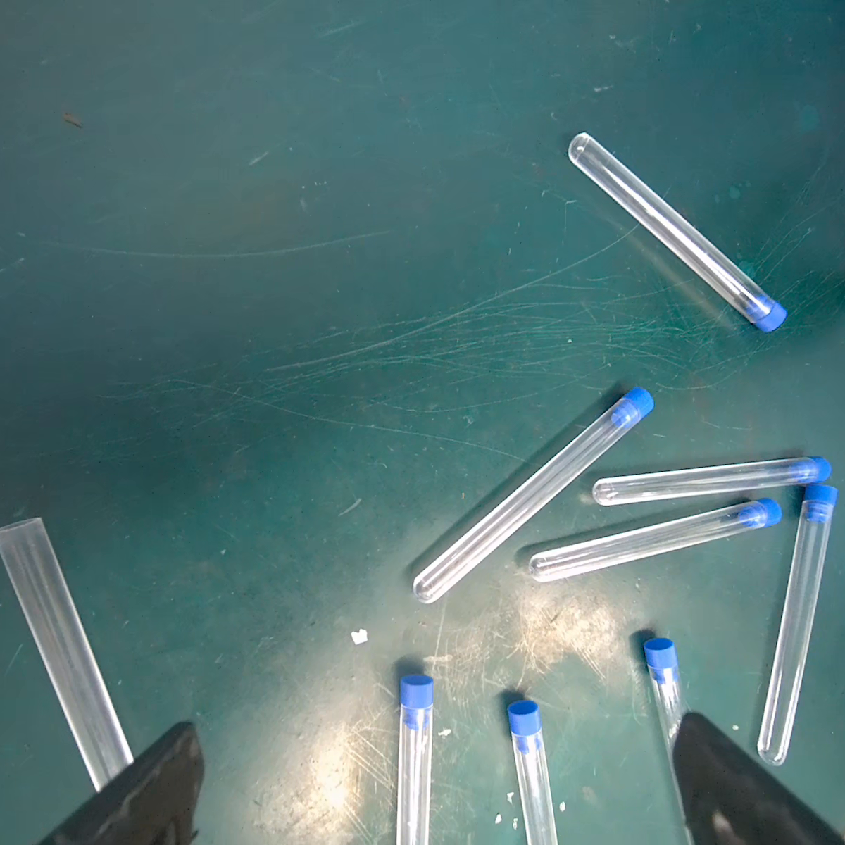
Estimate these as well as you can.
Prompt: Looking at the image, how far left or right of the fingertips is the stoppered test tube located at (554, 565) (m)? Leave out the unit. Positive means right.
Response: 0.061

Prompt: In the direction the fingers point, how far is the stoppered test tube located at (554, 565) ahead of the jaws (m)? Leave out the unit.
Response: 0.132

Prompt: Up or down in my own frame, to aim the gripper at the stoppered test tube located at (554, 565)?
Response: down

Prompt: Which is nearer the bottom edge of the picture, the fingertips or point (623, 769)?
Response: point (623, 769)

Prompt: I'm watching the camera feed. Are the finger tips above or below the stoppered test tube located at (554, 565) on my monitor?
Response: below

